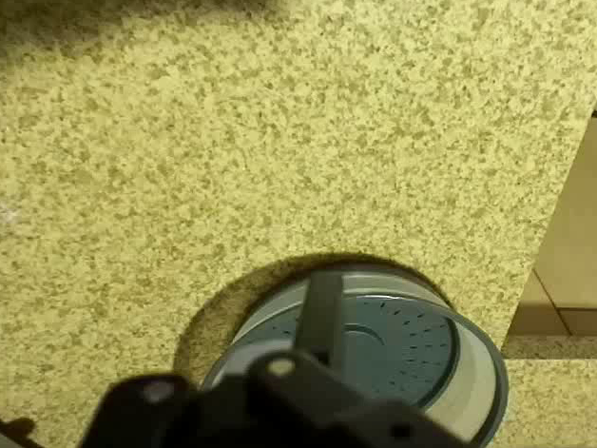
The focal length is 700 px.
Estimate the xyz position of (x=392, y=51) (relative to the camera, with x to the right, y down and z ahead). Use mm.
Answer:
(68, -125, 504)

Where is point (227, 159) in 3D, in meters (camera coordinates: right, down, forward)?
(-0.051, -0.049, 0.540)

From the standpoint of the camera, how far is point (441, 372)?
67.1 cm

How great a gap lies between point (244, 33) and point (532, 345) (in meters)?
0.488

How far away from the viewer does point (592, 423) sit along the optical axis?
80.0 centimetres

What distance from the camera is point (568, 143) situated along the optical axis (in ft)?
1.830

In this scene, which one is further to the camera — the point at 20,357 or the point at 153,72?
the point at 20,357

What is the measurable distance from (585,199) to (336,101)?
2.516 feet

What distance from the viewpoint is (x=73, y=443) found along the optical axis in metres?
0.698

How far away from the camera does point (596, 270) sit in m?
0.934

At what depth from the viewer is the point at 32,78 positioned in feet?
1.622

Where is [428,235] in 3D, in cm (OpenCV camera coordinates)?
(11.3, 1.0, 59.7)

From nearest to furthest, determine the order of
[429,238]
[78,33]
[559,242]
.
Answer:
1. [78,33]
2. [429,238]
3. [559,242]

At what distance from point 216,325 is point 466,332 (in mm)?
219

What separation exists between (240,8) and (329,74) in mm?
77

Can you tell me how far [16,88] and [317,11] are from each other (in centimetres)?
20.5

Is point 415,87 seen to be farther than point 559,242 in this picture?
No

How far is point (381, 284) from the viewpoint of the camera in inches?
23.17

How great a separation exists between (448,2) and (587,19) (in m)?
0.111

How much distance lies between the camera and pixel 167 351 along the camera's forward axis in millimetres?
644

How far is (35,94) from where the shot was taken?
50.1 cm

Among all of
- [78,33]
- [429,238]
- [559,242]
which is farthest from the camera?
[559,242]

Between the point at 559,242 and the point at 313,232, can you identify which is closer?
the point at 313,232
